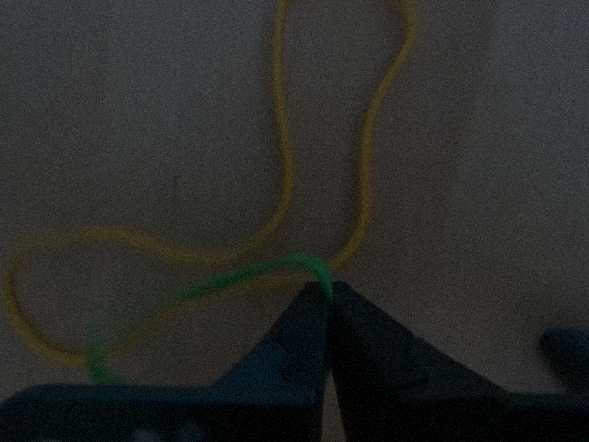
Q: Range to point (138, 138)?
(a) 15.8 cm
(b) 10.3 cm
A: b
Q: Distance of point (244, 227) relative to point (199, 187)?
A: 1.5 cm
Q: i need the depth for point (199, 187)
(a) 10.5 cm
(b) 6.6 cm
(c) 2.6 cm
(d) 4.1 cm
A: a
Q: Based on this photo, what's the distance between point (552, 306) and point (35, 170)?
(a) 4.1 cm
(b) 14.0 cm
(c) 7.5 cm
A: b
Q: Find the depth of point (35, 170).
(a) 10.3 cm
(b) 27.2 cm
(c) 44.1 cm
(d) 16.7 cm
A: a
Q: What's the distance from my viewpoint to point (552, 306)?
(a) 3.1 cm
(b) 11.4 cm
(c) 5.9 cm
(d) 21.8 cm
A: b
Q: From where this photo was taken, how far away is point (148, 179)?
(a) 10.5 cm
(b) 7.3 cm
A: a
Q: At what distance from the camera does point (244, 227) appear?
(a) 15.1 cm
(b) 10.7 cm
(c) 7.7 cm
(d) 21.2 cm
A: b
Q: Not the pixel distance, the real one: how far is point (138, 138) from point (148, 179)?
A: 1.0 cm
